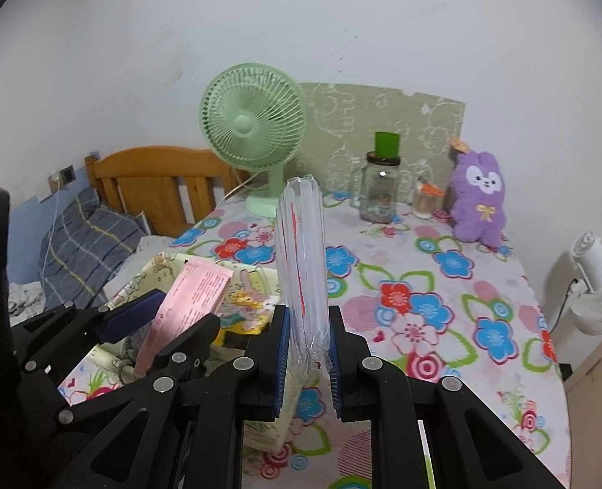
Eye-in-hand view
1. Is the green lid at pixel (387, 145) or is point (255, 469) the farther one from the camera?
The green lid at pixel (387, 145)
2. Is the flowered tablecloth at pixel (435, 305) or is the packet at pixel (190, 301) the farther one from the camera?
The flowered tablecloth
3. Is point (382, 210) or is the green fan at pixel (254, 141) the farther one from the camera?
Point (382, 210)
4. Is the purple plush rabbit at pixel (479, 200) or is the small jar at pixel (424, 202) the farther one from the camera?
The small jar
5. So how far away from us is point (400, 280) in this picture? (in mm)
About 380mm
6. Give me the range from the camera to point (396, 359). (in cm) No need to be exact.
About 27cm
